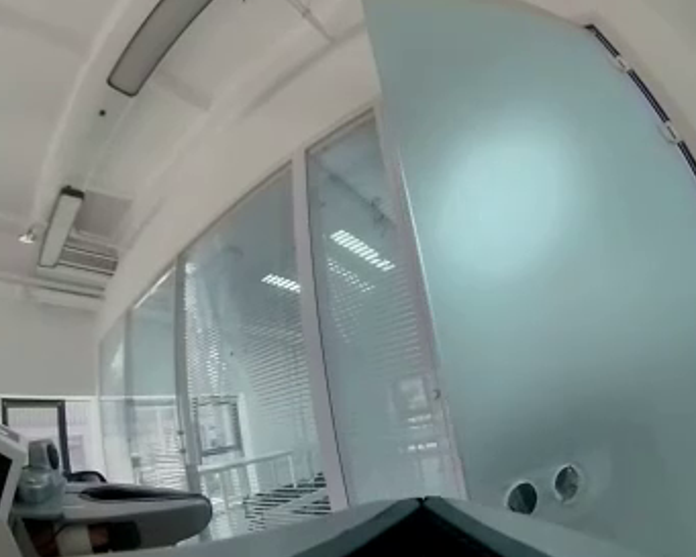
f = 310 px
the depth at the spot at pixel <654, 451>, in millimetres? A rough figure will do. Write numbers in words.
Two hundred thirty-five millimetres
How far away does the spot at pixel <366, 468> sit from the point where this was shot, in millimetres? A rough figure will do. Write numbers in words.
Eight hundred forty-nine millimetres
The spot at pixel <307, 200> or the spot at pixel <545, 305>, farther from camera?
The spot at pixel <307, 200>
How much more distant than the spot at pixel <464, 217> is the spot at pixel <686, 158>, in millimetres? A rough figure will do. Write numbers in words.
One hundred sixty-two millimetres
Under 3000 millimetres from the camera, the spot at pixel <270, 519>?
Yes
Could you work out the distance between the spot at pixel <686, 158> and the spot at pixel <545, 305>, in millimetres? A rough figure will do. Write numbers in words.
Seven hundred eighty millimetres
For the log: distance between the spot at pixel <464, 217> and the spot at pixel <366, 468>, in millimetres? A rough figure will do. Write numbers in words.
Eight hundred thirty-six millimetres
